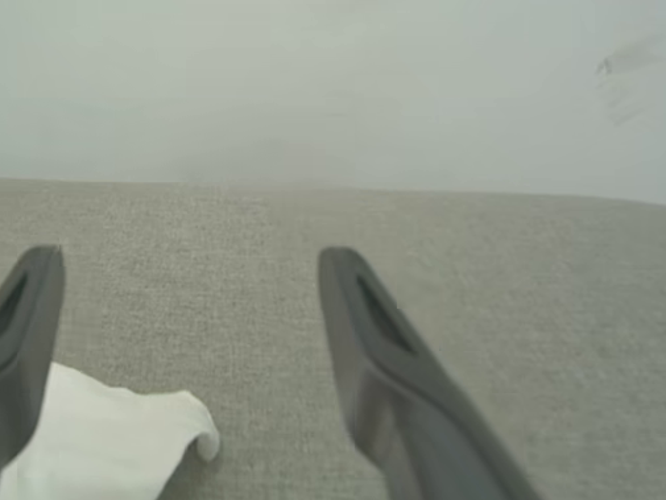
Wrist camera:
What's the depth to pixel <280, 421>?
(A) 27.3 in
(B) 49.2 in
(C) 8.5 in
(D) 15.2 in

C

Is distance camera to pixel <293, 19> smaller than 10 in?
(A) Yes
(B) No

B

What is the direct line distance between pixel <625, 275> and pixel <453, 114>?
(A) 6.8 in
(B) 10.1 in

B

How far does pixel <646, 52> lie from the point of view of this shot?
(A) 21.5 in
(B) 36.1 in

A

how far pixel <648, 393> from pixel <391, 74>
(A) 8.4 in
(B) 13.1 in
(C) 20.7 in

B

How far is pixel <453, 114> from me, looking through this camera?
(A) 10.9 in
(B) 43.0 in
(C) 5.5 in
(D) 21.7 in

D

How much distance separates the camera from pixel <391, 74>?
(A) 39.0 in
(B) 20.7 in

B

How far apart are pixel <646, 52> and pixel <280, 421> in real space, point to point?
(A) 18.2 in
(B) 31.2 in
(C) 6.3 in
(D) 10.7 in

A

